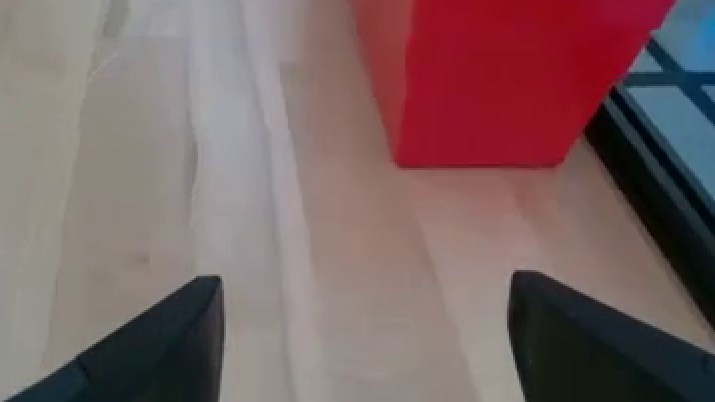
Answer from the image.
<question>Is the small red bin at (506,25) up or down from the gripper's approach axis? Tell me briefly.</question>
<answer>It's up in the gripper's frame.</answer>
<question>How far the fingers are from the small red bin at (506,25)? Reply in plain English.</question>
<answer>Straight-line range from the fingertips to the small red bin at (506,25): 16.0 cm.</answer>
